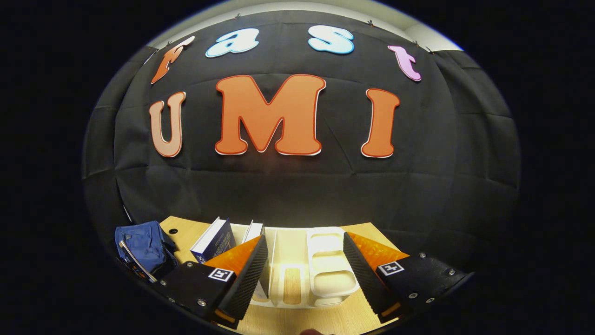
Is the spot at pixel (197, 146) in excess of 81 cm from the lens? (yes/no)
No
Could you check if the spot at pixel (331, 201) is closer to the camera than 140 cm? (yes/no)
Yes
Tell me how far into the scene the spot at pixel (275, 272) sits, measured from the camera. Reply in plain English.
Around 35 cm.
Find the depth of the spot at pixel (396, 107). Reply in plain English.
Looks like 46 cm.
